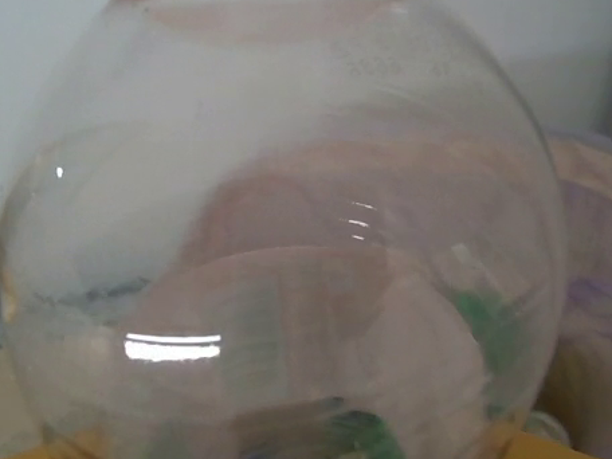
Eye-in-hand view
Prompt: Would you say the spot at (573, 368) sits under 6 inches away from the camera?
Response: no

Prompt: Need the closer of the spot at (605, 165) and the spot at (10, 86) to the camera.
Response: the spot at (605, 165)

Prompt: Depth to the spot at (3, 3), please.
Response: 17.0 inches

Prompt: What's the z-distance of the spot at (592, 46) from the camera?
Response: 19.2 inches

